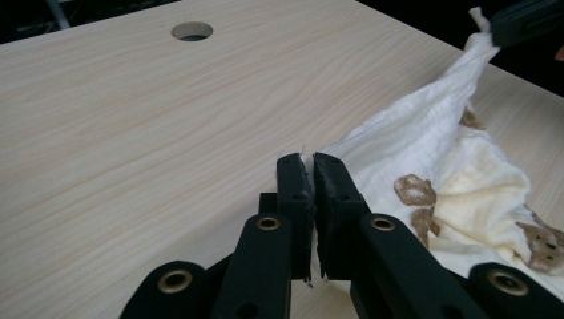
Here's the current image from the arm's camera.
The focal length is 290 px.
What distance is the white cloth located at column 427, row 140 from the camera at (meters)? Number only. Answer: 0.164
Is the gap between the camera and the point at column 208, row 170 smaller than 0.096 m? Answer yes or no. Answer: No
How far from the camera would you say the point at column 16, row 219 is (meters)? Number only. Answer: 0.184
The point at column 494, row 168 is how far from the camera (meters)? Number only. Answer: 0.196
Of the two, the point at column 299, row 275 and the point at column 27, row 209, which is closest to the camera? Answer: point at column 299, row 275
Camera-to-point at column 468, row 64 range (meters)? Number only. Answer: 0.201
